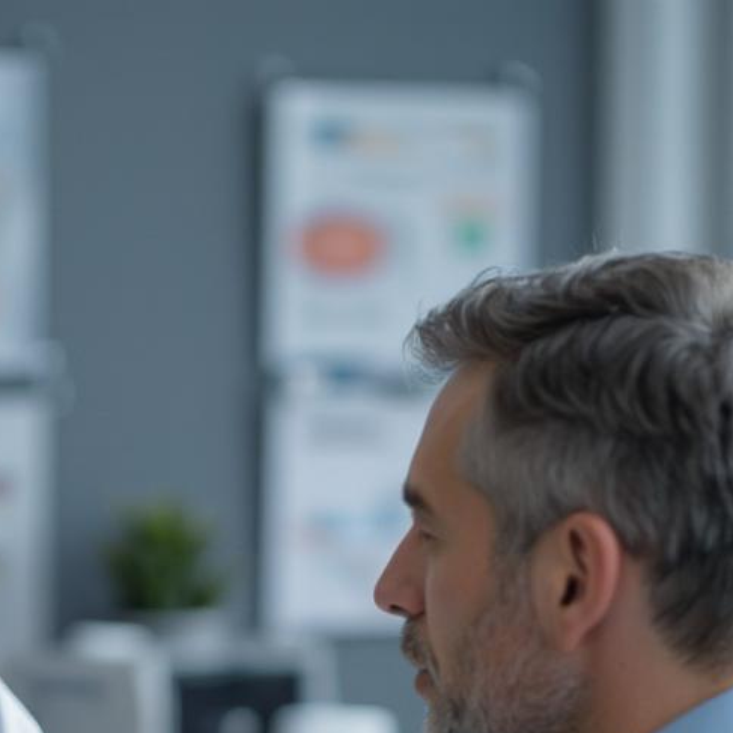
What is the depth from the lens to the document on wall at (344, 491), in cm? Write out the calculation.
Opposite edges: (351, 383), (316, 636)
True size across the line of sight ≈ 33.3 cm
Size in pixels = √((351 − 316)² + (636 − 383)²) = 255 px
Focal length ≈ 4270 px
Depth = focal length × true size / size in pixels = 4270 × 33.3 / 255 = 557.6 cm
